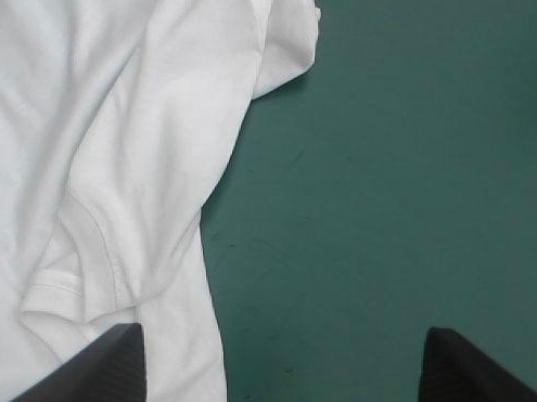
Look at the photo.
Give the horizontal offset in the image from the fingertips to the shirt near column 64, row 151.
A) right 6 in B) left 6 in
B
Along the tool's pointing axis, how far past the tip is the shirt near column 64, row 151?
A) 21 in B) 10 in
B
